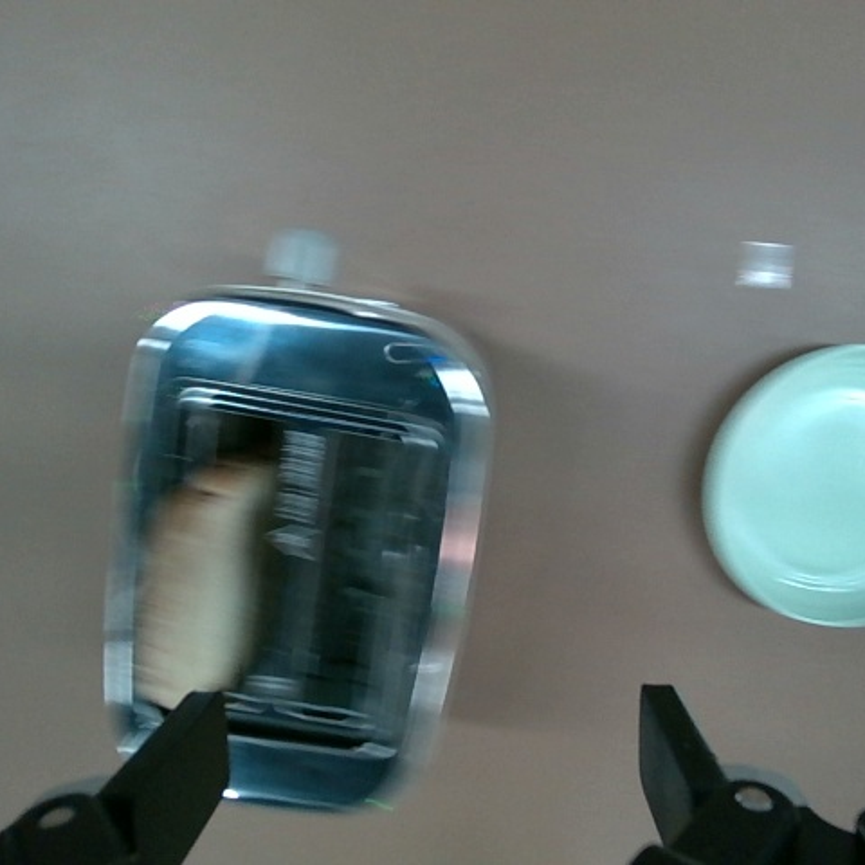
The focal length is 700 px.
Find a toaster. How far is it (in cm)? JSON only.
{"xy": [298, 541], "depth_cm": 31.5}
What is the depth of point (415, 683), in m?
0.333
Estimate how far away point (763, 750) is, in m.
0.535
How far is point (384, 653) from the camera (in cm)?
33.2
